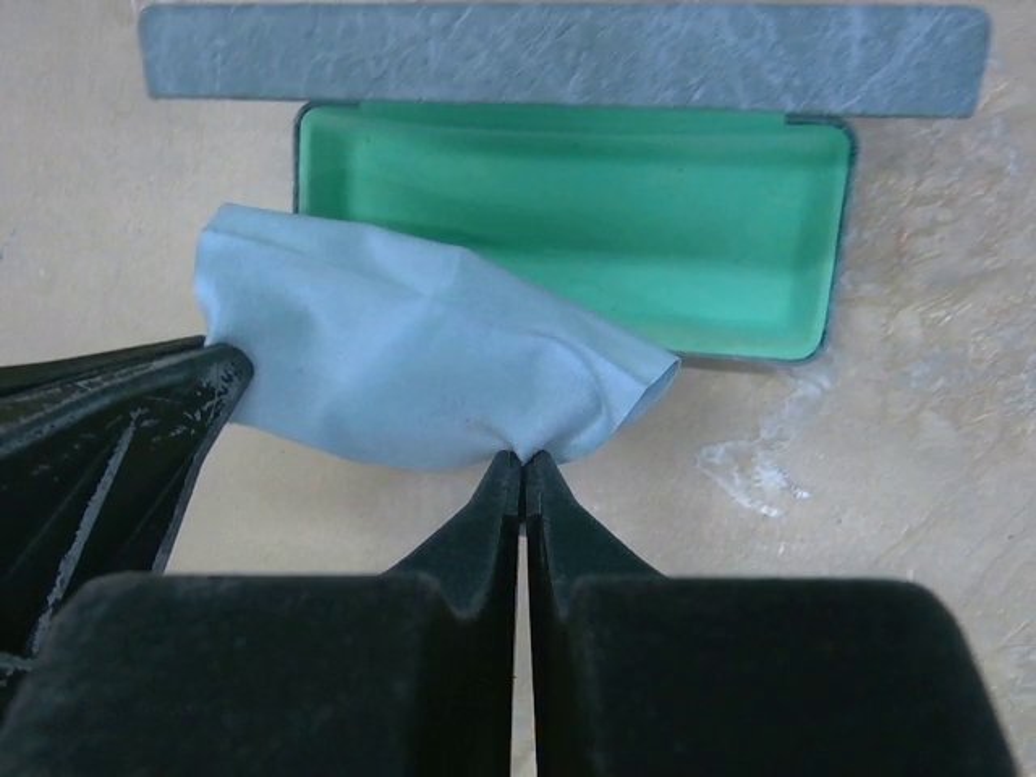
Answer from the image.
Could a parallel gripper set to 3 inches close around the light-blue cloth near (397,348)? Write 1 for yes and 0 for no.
1
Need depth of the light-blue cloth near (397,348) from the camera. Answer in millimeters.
154 millimeters
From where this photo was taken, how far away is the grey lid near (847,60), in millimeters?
105 millimeters
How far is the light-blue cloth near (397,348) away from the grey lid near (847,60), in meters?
0.108 meters
